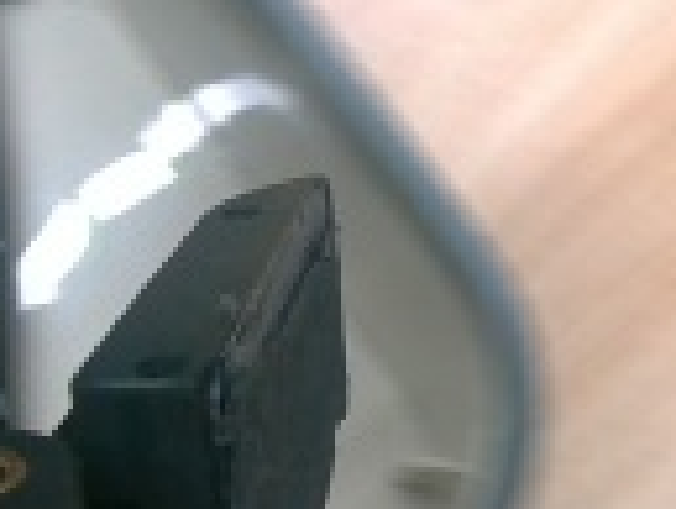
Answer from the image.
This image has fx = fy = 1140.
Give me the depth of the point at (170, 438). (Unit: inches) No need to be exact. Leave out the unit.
3

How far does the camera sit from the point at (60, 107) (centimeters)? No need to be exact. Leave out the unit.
26

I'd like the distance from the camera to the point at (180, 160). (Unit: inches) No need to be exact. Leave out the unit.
10

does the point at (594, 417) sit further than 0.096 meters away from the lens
Yep

